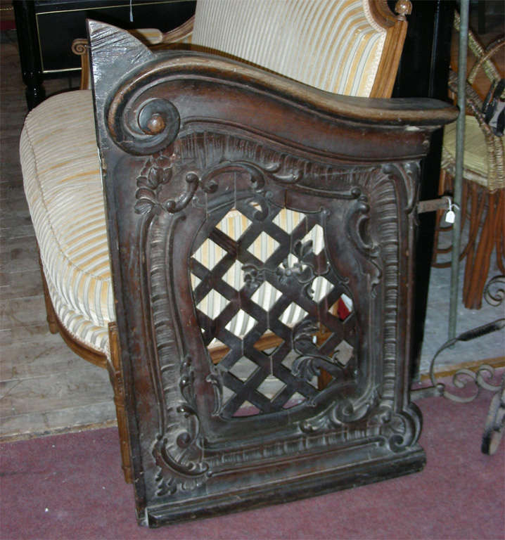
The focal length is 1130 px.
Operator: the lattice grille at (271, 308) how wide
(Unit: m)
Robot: 0.34 m
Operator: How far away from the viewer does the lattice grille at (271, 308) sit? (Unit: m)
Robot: 2.56 m
